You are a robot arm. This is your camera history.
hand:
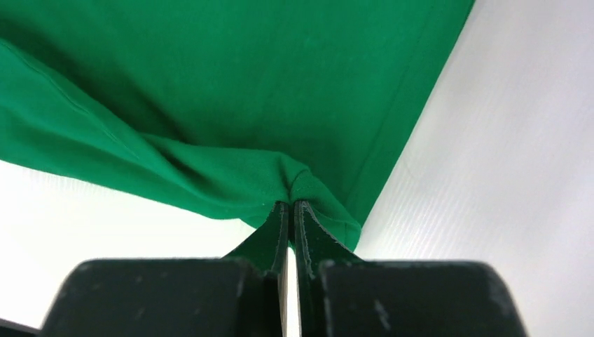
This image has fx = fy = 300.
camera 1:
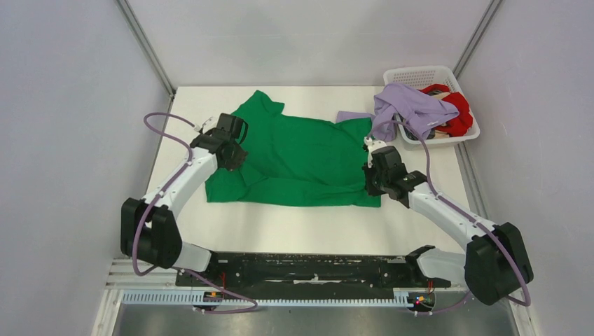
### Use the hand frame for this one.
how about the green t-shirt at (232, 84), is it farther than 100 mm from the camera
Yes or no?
Yes.

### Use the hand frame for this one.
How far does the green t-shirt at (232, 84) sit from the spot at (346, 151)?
About 87 mm.

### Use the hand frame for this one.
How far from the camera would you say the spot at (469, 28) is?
About 183 mm.

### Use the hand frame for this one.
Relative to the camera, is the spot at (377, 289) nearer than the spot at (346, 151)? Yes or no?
Yes.

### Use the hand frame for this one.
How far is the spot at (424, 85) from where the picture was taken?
About 190 mm.

